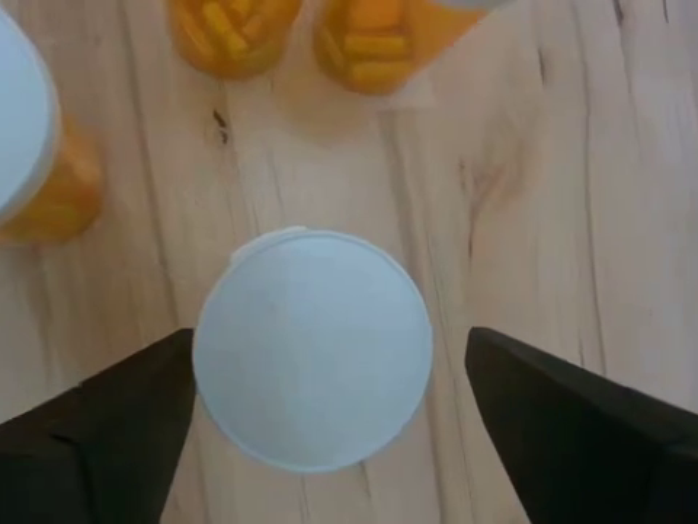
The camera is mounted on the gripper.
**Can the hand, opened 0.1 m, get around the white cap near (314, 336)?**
yes

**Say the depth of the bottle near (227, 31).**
0.136 m, roughly.

